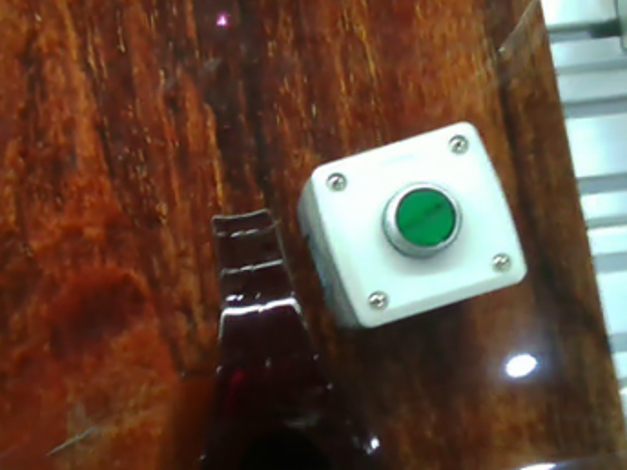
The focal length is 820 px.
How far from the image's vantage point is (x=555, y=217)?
429 millimetres

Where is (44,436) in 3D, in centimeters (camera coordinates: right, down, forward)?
(-12.9, 9.7, 38.4)

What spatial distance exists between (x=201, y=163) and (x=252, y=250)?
5.28 inches

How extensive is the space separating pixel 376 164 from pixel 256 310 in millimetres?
98

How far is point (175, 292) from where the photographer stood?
401 millimetres

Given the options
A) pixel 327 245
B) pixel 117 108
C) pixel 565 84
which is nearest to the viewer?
pixel 327 245

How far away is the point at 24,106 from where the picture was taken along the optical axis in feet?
1.328

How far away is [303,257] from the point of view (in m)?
0.409

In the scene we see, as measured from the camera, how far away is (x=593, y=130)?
0.438 metres

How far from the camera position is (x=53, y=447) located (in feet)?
1.258

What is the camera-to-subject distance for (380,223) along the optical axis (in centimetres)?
34.0

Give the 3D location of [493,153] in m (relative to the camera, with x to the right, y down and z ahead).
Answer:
(0.090, -0.041, 0.430)

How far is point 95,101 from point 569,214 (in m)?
0.245

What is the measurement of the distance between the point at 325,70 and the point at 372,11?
0.039 metres

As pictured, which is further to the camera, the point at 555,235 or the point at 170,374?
the point at 555,235

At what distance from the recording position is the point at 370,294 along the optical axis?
337 millimetres

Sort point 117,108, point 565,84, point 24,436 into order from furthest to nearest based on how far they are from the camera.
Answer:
1. point 565,84
2. point 117,108
3. point 24,436

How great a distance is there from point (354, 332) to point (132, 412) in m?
0.116

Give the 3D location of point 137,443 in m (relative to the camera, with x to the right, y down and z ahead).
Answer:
(-0.085, 0.101, 0.389)

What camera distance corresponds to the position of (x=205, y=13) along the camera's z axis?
42.2 centimetres

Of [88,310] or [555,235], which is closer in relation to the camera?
[88,310]

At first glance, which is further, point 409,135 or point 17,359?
point 409,135

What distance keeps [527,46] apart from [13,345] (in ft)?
0.983
